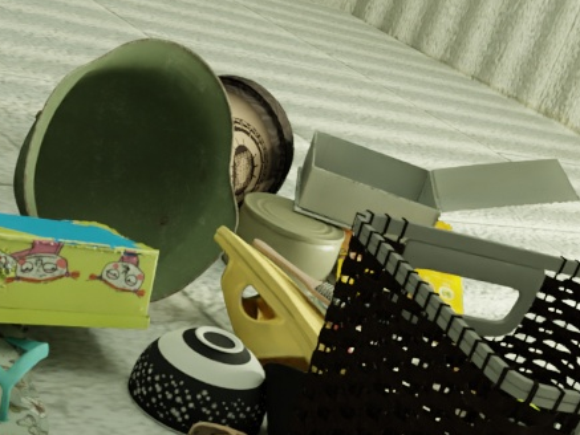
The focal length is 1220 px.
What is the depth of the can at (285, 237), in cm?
140.2
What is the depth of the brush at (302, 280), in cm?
117.0
